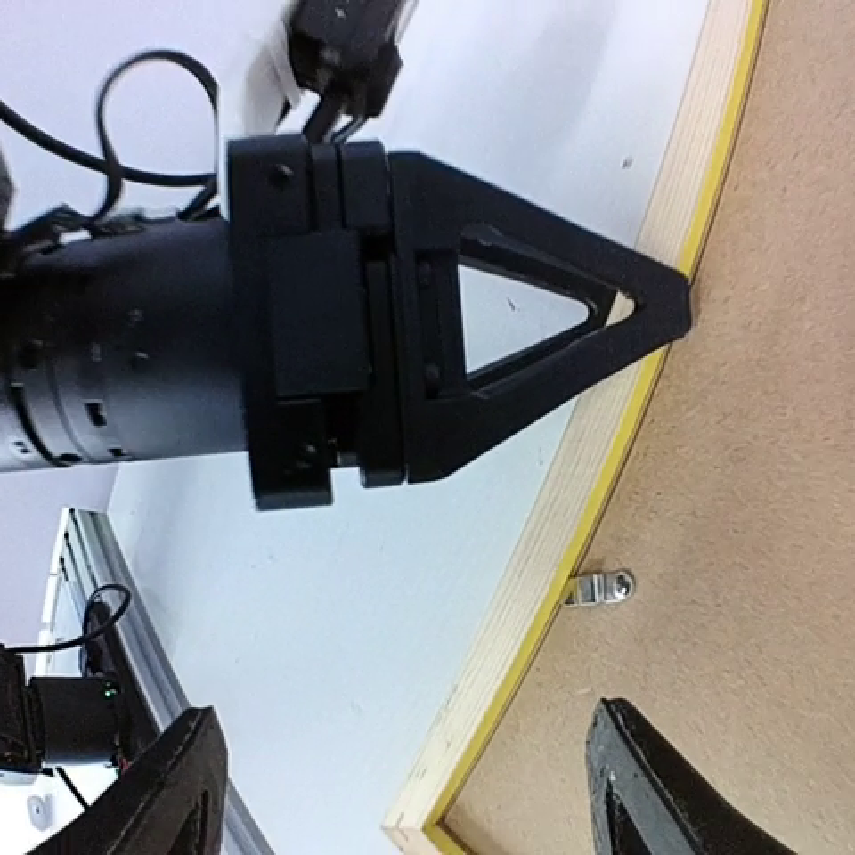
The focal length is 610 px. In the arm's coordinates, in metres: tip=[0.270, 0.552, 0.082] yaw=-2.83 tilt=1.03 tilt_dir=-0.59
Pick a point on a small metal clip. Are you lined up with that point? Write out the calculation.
Small metal clip: at (602, 585)
Going straight down, the gripper lands at: (625, 676)
Gap right in the picture: about -0.006 m
Gap up in the picture: about 0.026 m
Picture right, in the arm's axes = (cos(yaw), sin(yaw)) = (cos(-2.83), sin(-2.83)) = (-0.952, -0.307)
Picture up, in the arm's axes = (-sin(yaw), cos(yaw)) = (0.307, -0.952)
Move = gap right * picture right + gap up * picture up = -0.006 * (-0.952, -0.307) + 0.026 * (0.307, -0.952) = (0.014, -0.023) m
New position = tip + move = (0.270, 0.552) + (0.014, -0.023) = (0.284, 0.529) m
Distance to move = sqrt(0.014^2 + (-0.023)^2) = 0.027 m
Lined up (within 0.02 m)? 0.027 >= 0.02, so no
